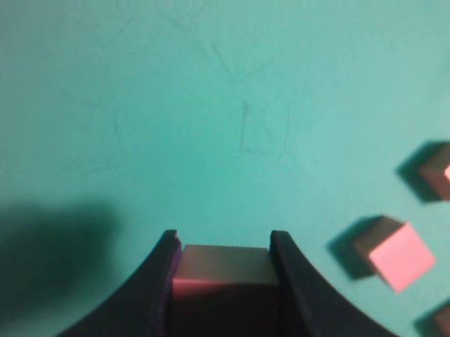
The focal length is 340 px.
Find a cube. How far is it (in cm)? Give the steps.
Pixel: (394, 250)
Endpoints: (373, 270), (417, 233)
Size in pixels = √((417 - 373)² + (270 - 233)²) = 57 px
True size ≈ 3.4 cm
Depth = focal length × true size / size in pixels = 340 × 3.4 / 57 = 20.3 cm
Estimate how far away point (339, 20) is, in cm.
23.3
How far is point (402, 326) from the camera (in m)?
0.24
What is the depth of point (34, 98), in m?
0.23
